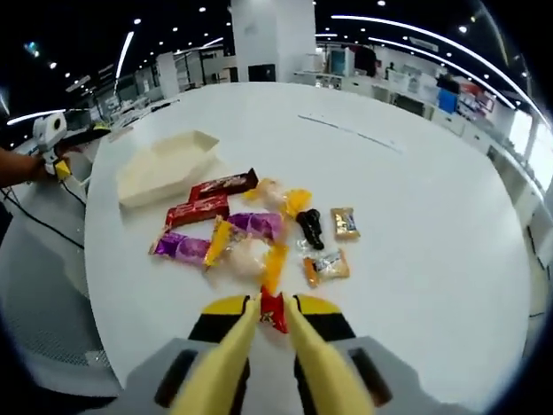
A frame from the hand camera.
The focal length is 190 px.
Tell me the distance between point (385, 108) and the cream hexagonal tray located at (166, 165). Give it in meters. 0.822 meters
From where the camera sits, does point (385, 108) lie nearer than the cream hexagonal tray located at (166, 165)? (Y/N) N
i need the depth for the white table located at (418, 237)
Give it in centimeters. 17.6 centimeters
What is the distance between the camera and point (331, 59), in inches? 70.6 inches
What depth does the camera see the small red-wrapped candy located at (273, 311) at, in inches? 5.2 inches
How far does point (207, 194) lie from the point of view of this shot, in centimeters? 23.3 centimeters
